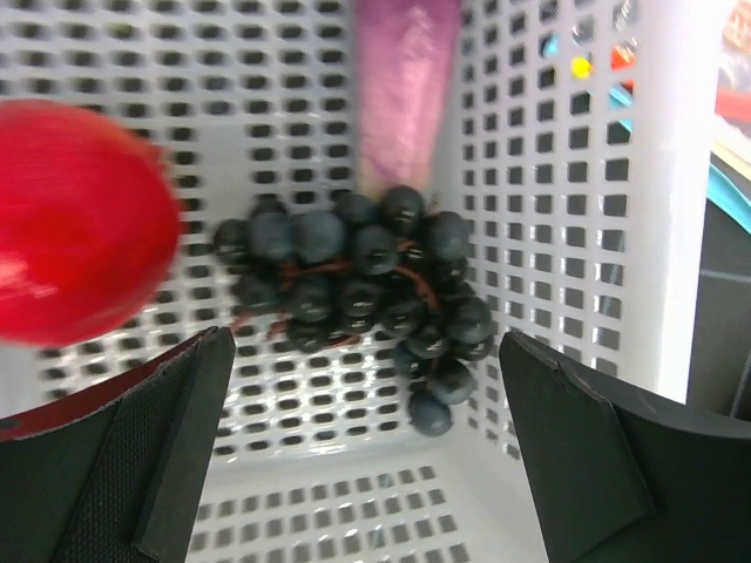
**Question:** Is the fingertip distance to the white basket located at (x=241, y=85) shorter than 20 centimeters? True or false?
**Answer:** true

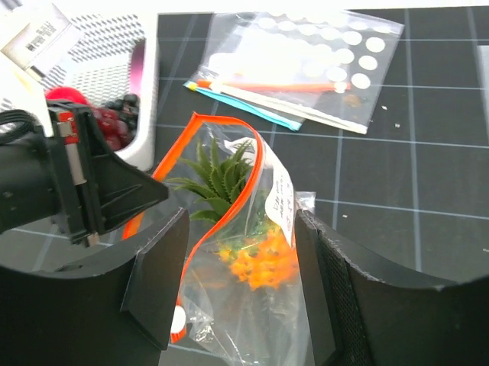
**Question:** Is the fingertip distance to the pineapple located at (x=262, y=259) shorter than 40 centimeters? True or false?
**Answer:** true

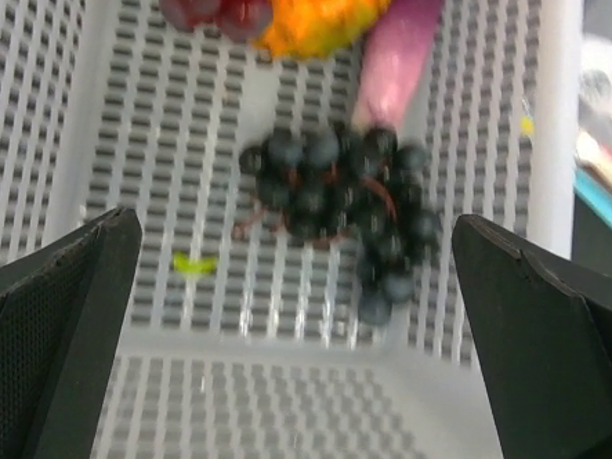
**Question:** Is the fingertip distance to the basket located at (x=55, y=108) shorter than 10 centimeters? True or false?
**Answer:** false

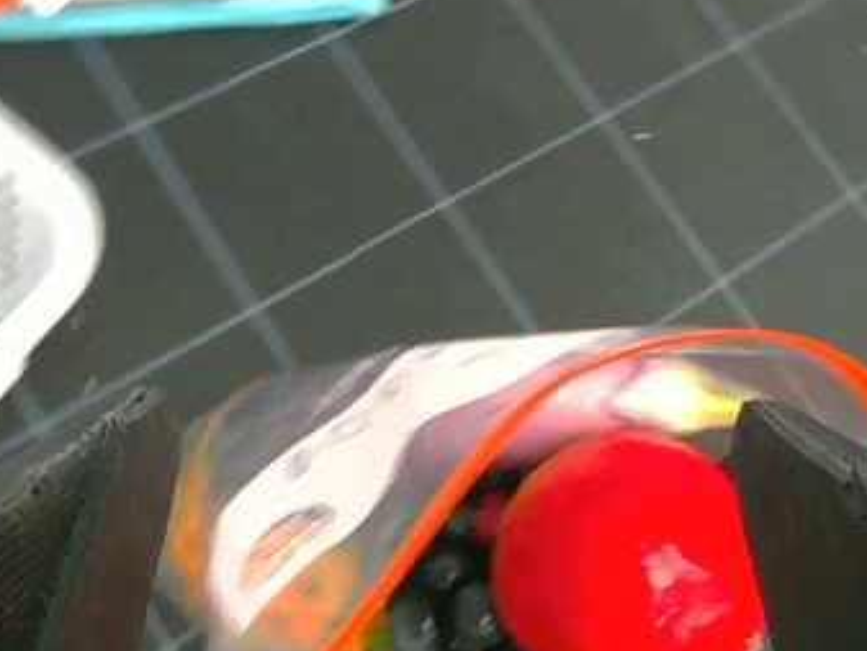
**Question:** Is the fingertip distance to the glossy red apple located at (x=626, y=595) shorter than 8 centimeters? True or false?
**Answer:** false

